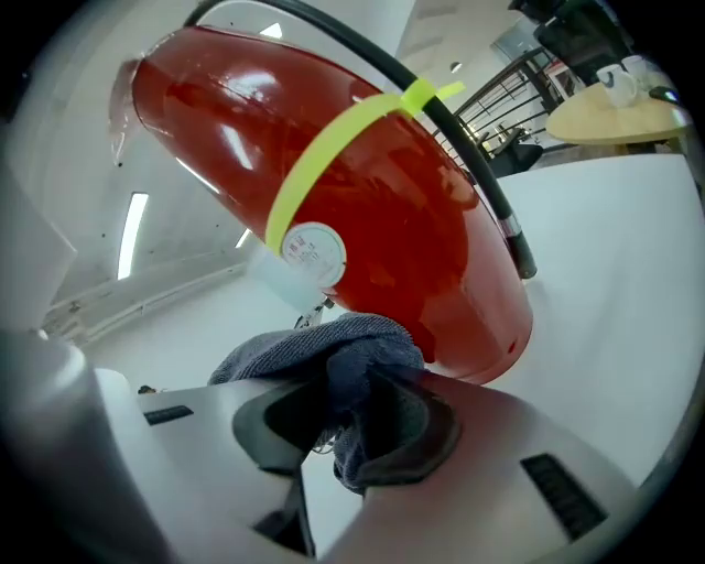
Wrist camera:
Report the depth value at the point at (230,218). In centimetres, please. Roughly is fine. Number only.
402
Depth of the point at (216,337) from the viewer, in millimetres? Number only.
2965
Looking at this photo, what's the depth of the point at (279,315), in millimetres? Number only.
5153
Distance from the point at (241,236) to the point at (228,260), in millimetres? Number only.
1250
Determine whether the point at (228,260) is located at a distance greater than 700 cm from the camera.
nope
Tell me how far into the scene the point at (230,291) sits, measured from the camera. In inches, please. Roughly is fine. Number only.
165
